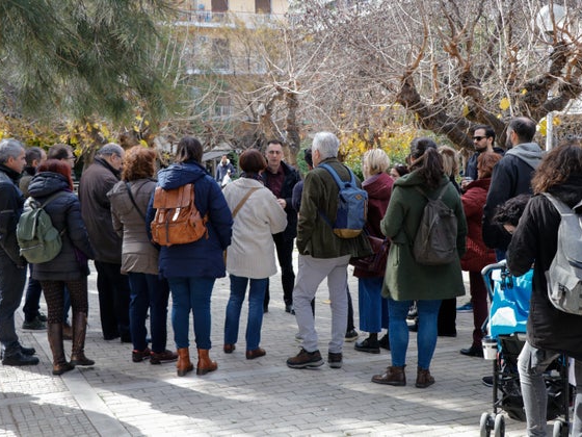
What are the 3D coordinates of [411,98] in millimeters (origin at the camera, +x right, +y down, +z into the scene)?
(1491, -1491, 8739)

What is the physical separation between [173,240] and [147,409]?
1269 mm

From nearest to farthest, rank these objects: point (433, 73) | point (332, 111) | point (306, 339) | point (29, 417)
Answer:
1. point (29, 417)
2. point (306, 339)
3. point (433, 73)
4. point (332, 111)

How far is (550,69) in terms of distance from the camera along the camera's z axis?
8276mm

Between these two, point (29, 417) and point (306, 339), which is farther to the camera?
point (306, 339)

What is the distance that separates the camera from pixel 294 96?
14.0 metres

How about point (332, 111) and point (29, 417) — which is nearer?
point (29, 417)

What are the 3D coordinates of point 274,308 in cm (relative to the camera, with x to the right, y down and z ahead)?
(-20, 111, 869)

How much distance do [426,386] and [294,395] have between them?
3.38ft

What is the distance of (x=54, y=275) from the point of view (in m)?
5.70

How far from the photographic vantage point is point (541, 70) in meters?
8.48

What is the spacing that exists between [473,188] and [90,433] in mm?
3699

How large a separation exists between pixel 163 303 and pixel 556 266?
139 inches

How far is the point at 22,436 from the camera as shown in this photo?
4551 millimetres

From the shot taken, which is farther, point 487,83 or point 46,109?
point 487,83

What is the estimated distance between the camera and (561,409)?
407 centimetres

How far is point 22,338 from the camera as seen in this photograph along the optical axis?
23.5 feet

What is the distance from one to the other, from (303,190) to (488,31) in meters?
4.72

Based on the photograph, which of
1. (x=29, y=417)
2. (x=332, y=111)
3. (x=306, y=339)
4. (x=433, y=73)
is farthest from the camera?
(x=332, y=111)

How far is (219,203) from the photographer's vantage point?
560 cm

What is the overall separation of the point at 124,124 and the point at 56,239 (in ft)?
5.79

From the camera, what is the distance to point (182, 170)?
552 centimetres

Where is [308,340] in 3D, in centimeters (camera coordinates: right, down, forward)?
(15, 104, 596)
